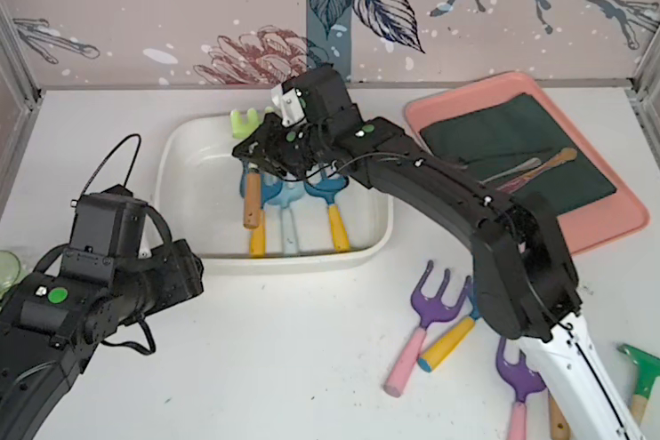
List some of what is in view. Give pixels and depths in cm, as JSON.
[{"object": "dark green cloth", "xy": [485, 142], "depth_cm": 116.5}]
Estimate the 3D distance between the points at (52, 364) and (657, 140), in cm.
111.2
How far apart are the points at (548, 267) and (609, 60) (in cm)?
75.2
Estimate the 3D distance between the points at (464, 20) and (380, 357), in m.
0.631
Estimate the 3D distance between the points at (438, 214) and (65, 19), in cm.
80.8
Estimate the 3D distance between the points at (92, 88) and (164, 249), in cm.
65.2
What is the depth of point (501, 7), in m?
1.177
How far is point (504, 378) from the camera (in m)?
0.867
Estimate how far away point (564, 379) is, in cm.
64.8
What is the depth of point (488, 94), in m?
1.214
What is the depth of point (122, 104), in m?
1.204
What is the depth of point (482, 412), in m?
0.851
